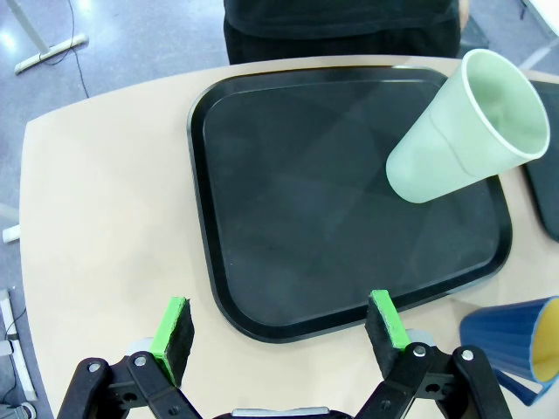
<question>How far does the camera sit from pixel (x=45, y=186)?</question>
<answer>0.278 m.</answer>
<question>what is distance of pixel (x=95, y=53) to the camera</question>
<answer>1.282 m.</answer>
<question>I want to know how far pixel (x=484, y=384) is from the camera.</question>
<answer>0.072 m.</answer>
<question>i need the depth for pixel (x=120, y=391)</question>
<answer>0.088 m.</answer>
<question>Checking: how far is pixel (x=55, y=394) from my camera right now?</question>
<answer>0.232 m.</answer>
<question>What's the depth of pixel (x=212, y=243) in this frame?</question>
<answer>0.273 m.</answer>
